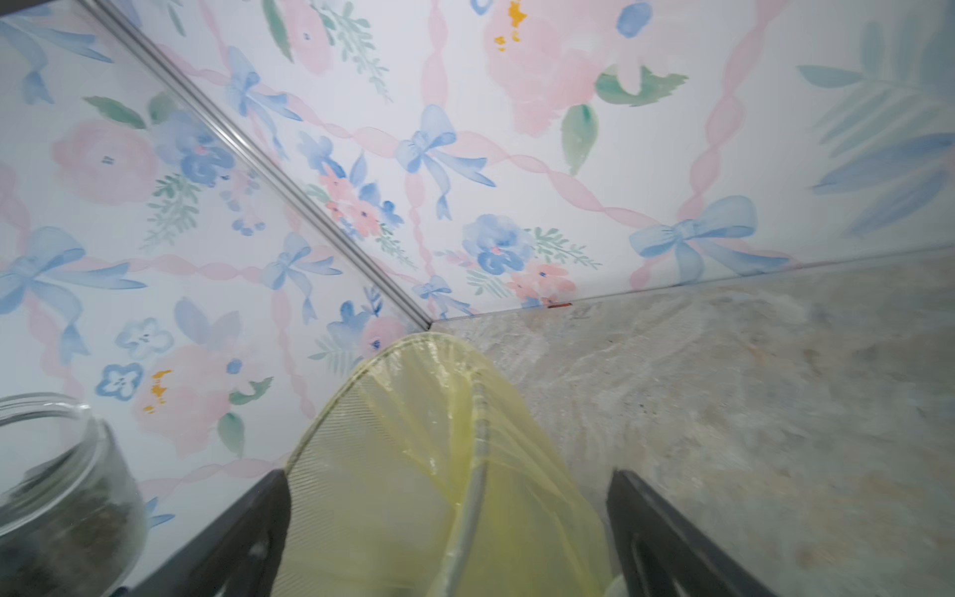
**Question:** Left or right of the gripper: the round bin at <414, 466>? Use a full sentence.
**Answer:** Aligning the TCP with the round bin at <414, 466> requires a shift to the left.

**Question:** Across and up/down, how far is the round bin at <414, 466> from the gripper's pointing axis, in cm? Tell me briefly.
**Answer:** Shift 5.1 centimetres left and 24.0 centimetres down.

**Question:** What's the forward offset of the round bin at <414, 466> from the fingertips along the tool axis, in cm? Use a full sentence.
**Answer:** For the fingertips to be even with the round bin at <414, 466>, the arm must advance 19.7 centimetres.

